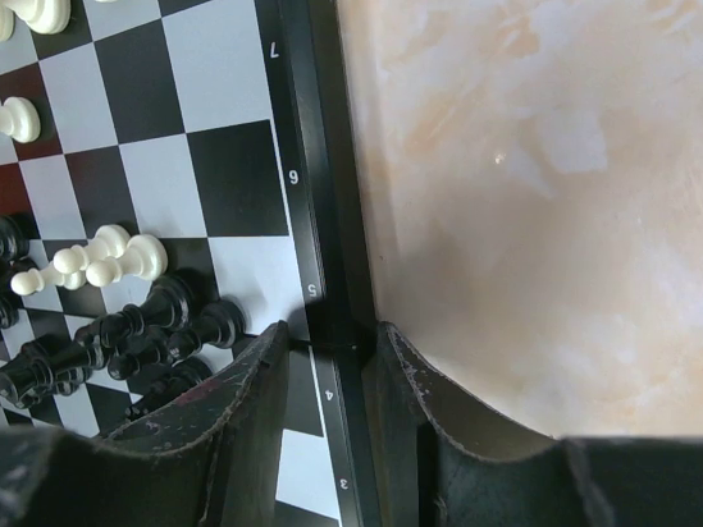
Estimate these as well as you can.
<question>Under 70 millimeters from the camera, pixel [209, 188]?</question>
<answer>no</answer>
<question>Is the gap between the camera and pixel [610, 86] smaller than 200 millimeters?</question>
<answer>yes</answer>
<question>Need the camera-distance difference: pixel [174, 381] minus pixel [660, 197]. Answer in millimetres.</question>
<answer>65 millimeters</answer>
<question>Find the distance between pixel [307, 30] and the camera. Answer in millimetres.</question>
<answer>124 millimeters</answer>
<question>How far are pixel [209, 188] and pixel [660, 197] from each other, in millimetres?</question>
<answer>118 millimeters</answer>
